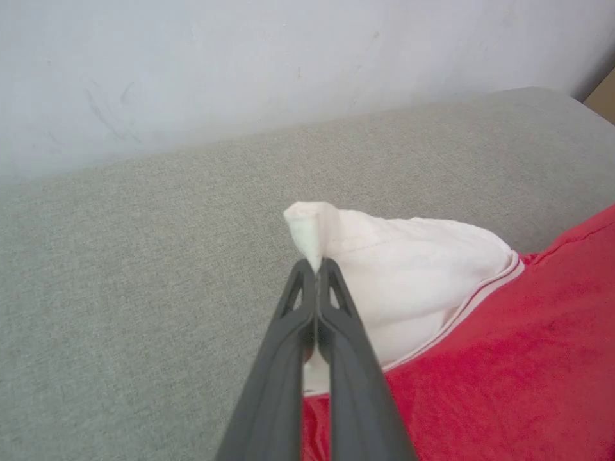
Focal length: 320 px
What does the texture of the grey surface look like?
It has a fine, speckled texture, a bit like felt or short carpet.
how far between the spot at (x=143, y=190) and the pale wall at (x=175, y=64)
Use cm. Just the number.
18.2
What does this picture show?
A dark two-fingered gripper is at the edge of a piece of red and white cloth lying on a grey surface next to a pale wall.
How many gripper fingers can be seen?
Two.
